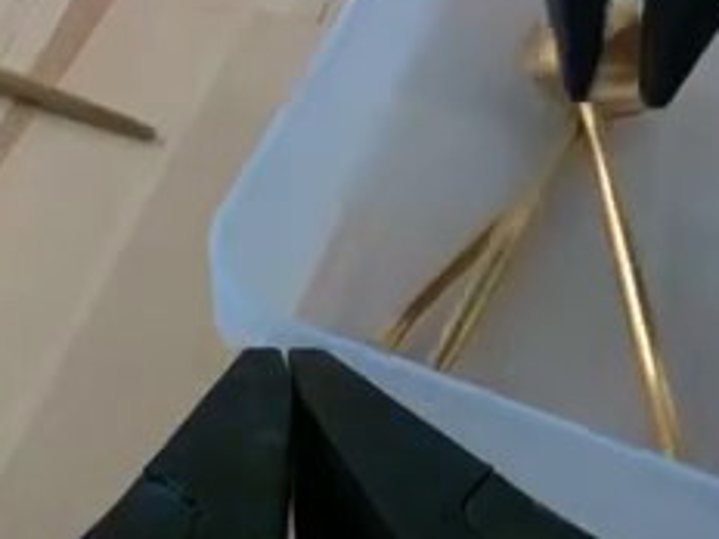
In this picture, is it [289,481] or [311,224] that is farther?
[311,224]

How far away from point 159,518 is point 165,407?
0.557ft

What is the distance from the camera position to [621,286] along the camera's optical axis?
0.27 meters

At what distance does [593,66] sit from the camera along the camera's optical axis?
231 millimetres

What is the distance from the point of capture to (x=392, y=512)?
2.79 inches

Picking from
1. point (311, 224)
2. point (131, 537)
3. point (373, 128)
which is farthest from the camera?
point (373, 128)

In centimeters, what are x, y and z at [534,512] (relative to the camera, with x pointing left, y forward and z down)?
(-1.1, 7.2, 1.7)

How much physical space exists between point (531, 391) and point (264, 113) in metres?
0.11

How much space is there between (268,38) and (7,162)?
0.09 meters

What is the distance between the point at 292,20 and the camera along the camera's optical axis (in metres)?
0.32

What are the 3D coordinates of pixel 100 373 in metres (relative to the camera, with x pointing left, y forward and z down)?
(0.062, 0.235, 0.025)

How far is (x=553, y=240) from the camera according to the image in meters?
0.28

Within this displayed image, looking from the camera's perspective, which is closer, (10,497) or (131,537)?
(131,537)

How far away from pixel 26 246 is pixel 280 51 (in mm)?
106

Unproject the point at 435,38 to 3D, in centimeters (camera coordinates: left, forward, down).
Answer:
(-2.3, 32.3, -7.3)

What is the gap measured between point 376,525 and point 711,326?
0.21 meters

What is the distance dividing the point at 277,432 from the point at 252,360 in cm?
2.0

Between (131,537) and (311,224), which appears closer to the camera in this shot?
(131,537)

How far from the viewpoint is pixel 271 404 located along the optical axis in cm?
8.9

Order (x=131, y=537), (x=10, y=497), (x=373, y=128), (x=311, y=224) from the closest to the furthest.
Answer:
(x=131, y=537)
(x=10, y=497)
(x=311, y=224)
(x=373, y=128)

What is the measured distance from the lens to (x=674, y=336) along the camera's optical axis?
0.872 feet

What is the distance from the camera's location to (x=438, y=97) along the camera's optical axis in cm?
30.8

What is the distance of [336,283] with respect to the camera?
26.1 centimetres
